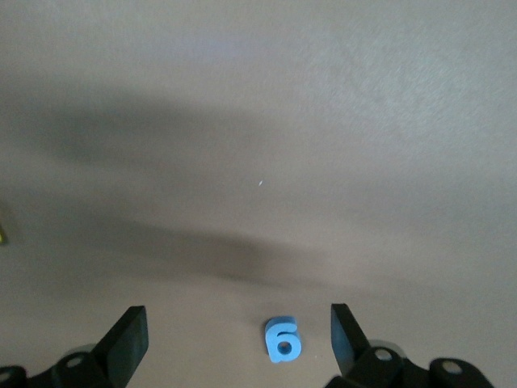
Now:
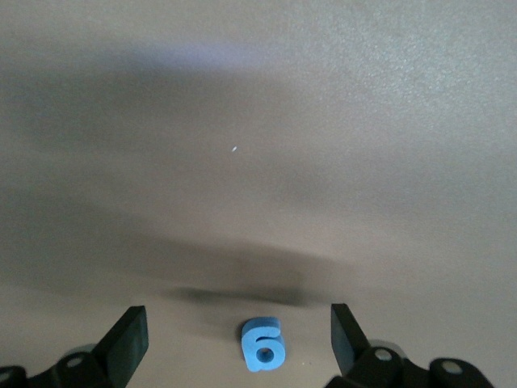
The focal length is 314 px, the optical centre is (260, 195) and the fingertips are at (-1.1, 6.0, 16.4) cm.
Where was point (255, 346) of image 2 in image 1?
[276, 340]
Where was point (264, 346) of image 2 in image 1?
[284, 340]
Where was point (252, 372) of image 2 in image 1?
[274, 363]
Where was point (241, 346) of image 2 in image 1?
[265, 341]
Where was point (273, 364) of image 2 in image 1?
[291, 355]
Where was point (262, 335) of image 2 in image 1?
[282, 331]
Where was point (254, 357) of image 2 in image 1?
[275, 350]
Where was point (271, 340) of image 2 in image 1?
[289, 335]
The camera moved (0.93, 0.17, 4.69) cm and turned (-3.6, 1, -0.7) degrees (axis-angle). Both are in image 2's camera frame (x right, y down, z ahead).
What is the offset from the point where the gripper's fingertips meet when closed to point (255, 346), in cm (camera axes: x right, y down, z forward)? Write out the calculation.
In image 1: (276, 340)
Lens distortion: small
Without the rotation = (276, 340) rotated by (3.6, -1, 0.7) degrees = (269, 317)
Disparity in y = 317 - 346 = -29 px
Pixels from centre = 317 - 195 = 122 px
Depth = (focal length × move down - pixels from centre × move ahead) / disparity = (314 × 0.17 - 122 × 4.69) / (-29) = (53.38 - 572.18) / (-29) = -518.8 / (-29) = 17.9 cm
Right of the camera = (x - centre x) × depth / focal length = (255 - 260) × 17.9 / 314 = -0.3 cm
Down from the camera = (y - centre y) × depth / focal length = (346 - 195) × 17.9 / 314 = 8.6 cm
From the fingertips = (right, down, depth) - fingertips = (-0.3, 8.6, 17.9) - (-1.1, 6.0, 16.4) = (0.8, 2.6, 1.5) cm
Between the fingers? no
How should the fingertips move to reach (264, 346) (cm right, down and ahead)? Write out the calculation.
In image 1: (284, 340)
Lens distortion: small
Without the rotation = (284, 340) rotated by (3.6, -1, 0.7) degrees = (276, 317)
Disparity in y = 317 - 346 = -29 px
Pixels from centre = 317 - 195 = 122 px
Depth = (focal length × move down - pixels from centre × move ahead) / disparity = (314 × 0.17 - 122 × 4.69) / (-29) = (53.38 - 572.18) / (-29) = -518.8 / (-29) = 17.9 cm
Right of the camera = (x - centre x) × depth / focal length = (264 - 260) × 17.9 / 314 = 0.2 cm
Down from the camera = (y - centre y) × depth / focal length = (346 - 195) × 17.9 / 314 = 8.6 cm
From the fingertips = (right, down, depth) - fingertips = (0.2, 8.6, 17.9) - (-1.1, 6.0, 16.4) = (1.3, 2.6, 1.5) cm
Between the fingers? no
